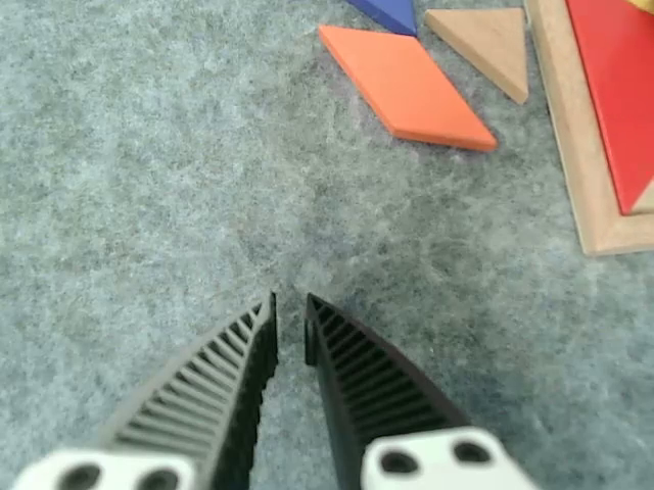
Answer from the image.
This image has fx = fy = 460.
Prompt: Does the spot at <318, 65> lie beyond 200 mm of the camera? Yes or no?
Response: no

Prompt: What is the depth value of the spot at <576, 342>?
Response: Estimated at 13.8 cm.

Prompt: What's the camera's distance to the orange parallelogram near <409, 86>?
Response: It's about 15.4 cm away.

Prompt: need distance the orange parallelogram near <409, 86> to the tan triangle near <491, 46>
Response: The distance is about 3.3 cm.

